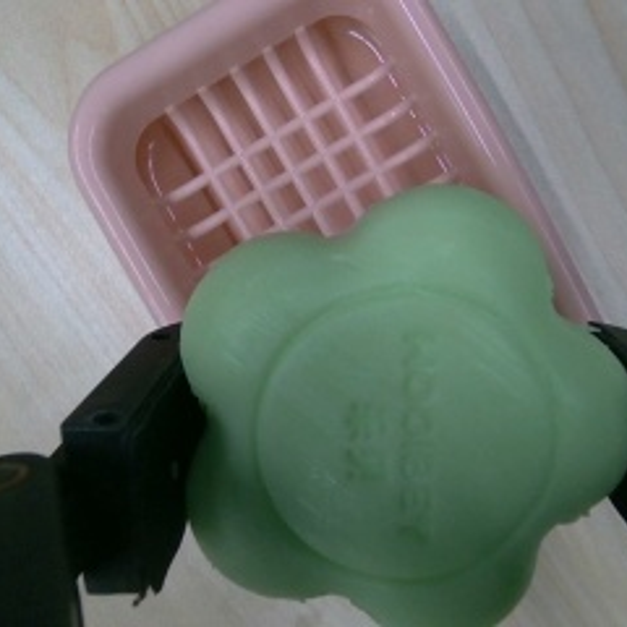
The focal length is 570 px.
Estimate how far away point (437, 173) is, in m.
0.14
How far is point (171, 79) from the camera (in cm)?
12.3
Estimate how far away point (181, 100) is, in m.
0.13
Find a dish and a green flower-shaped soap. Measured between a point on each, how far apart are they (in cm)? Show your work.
Dish: pixel (296, 144), depth ≈ 14.0 cm
Green flower-shaped soap: pixel (401, 419), depth ≈ 6.7 cm
Difference across the image ≈ 5.7 cm
Depth difference = 14.0 - 6.7 = 7.3 cm
Straight-line distance = √(difference across the image² + depth difference²) = √(5.7² + 7.3²) = 9.3 cm
